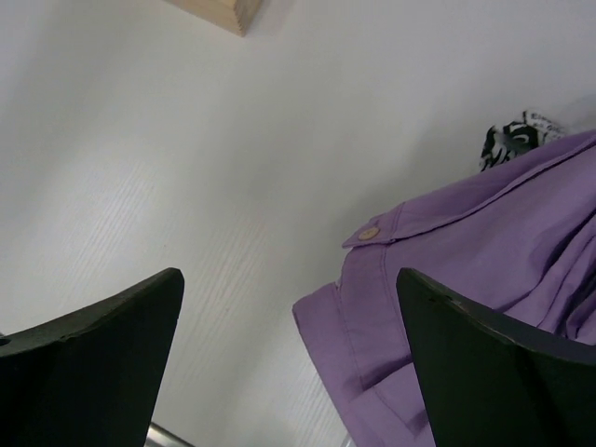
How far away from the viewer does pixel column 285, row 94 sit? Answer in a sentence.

Looking through the camera, pixel column 285, row 94 is about 37.8 centimetres away.

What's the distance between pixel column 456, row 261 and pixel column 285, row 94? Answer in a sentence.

The actual distance between pixel column 456, row 261 and pixel column 285, row 94 is close to 25.6 centimetres.

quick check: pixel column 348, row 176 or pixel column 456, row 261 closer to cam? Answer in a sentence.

Of pixel column 456, row 261 and pixel column 348, row 176, the one nearer the lens is pixel column 456, row 261.

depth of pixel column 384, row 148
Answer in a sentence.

By my estimate, pixel column 384, row 148 is 37.2 centimetres from the camera.

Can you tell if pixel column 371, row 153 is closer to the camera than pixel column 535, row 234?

no

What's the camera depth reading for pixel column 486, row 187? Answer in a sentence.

Pixel column 486, row 187 lies at roughly 23.0 centimetres from the camera.

